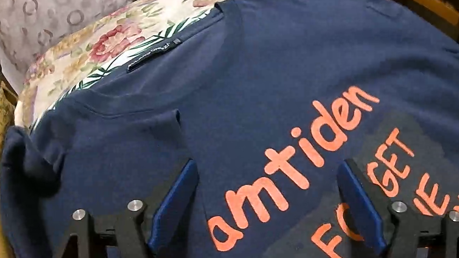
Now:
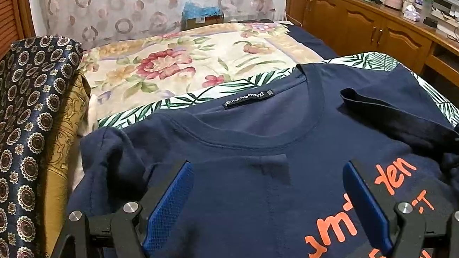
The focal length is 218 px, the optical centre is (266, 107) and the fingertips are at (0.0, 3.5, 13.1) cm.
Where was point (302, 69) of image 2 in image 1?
[220, 6]
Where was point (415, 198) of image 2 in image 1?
[382, 142]
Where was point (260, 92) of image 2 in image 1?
[166, 44]
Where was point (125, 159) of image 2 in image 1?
[27, 154]
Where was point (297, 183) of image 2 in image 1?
[196, 144]
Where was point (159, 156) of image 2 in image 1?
[68, 143]
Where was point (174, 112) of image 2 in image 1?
[79, 92]
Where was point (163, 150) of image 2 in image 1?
[70, 136]
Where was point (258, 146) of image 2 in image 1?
[154, 105]
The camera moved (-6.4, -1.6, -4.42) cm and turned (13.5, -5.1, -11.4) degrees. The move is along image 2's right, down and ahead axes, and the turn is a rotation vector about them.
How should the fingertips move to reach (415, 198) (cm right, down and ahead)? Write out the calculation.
Match in image 1: (382, 142)
Lens distortion: too large to triangulate
Estimated depth ≈ 15.7 cm
Right of the camera ≈ 14.1 cm
Down from the camera ≈ 8.7 cm
From the fingertips = (right, down, depth) - fingertips = (14.1, 8.7, 15.7) - (0.0, 3.5, 13.1) = (14.1, 5.2, 2.6) cm
Would the fingertips close on that exact spot? no
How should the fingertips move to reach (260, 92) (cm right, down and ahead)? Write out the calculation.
Match in image 1: (166, 44)
Lens distortion: too large to triangulate
Estimated depth ≈ 25.4 cm
Right of the camera = (x - centre x) × depth / focal length = (260 - 266) × 25.4 / 218 = -0.7 cm
Down from the camera = (y - centre y) × depth / focal length = (92 - 107) × 25.4 / 218 = -1.7 cm
From the fingertips = (right, down, depth) - fingertips = (-0.7, -1.7, 25.4) - (0.0, 3.5, 13.1) = (-0.7, -5.2, 12.3) cm
Would the fingertips close on that exact spot? no
